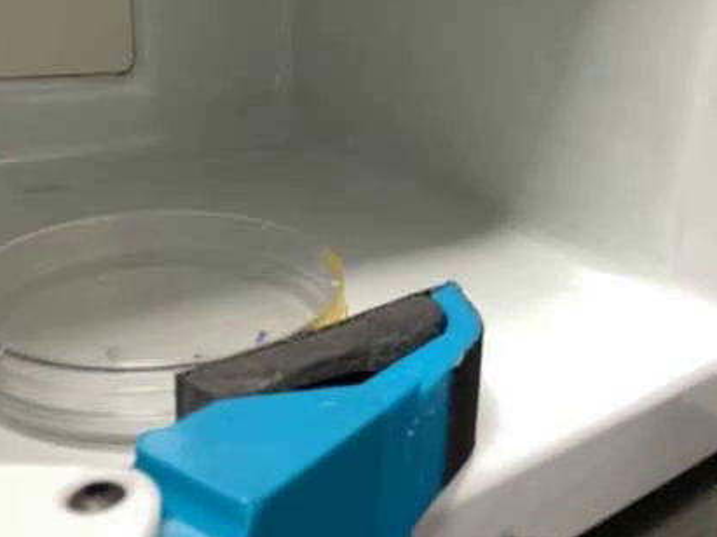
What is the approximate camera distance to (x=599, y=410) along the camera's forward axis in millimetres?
192

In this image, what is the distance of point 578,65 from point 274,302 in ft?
0.42

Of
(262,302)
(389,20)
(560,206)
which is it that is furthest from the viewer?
(389,20)

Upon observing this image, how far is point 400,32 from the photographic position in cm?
33.0

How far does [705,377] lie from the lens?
21.6 cm

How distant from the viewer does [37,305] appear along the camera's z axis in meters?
0.22

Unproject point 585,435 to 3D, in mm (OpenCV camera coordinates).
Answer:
(53, 38, 186)

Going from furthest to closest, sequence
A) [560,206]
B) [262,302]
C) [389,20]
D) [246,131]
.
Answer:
[246,131], [389,20], [560,206], [262,302]

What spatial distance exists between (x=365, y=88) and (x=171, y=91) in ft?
0.30

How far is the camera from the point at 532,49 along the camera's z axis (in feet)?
0.90

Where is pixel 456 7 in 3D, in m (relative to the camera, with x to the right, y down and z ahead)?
(0.038, -0.102, 0.301)

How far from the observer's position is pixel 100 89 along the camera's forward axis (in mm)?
349

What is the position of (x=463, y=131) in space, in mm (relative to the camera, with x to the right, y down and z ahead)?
(42, -55, 311)

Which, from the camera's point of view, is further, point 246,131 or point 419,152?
point 246,131

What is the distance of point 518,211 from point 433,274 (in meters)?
0.05

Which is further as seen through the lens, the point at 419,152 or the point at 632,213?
the point at 419,152

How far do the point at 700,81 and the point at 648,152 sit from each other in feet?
0.09

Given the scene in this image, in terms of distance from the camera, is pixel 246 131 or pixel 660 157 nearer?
pixel 660 157

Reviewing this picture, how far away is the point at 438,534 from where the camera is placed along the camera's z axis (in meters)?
0.16

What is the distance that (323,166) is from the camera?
370mm

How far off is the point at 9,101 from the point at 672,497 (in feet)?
0.95

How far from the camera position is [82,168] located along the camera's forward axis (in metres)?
0.35

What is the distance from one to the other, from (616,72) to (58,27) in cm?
23.0
